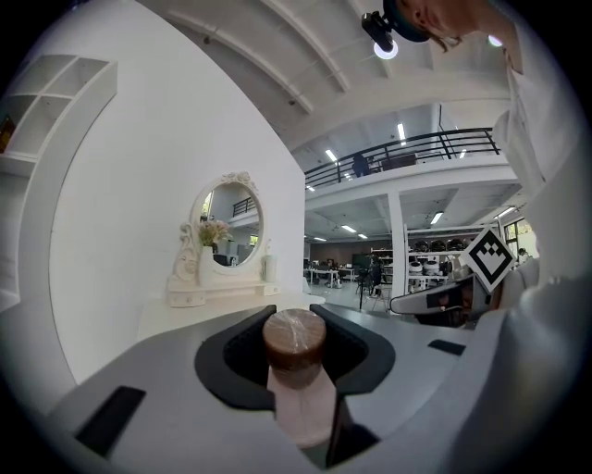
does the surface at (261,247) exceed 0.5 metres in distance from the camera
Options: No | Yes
Yes
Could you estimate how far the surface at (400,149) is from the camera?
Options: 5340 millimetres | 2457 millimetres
2457 millimetres
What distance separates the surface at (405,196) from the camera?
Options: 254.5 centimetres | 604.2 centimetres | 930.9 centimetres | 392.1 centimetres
254.5 centimetres
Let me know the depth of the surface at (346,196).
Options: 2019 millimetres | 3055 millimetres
3055 millimetres
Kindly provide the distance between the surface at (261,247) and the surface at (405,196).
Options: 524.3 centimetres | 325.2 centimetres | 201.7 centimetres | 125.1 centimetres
325.2 centimetres
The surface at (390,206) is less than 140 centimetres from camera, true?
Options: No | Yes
No
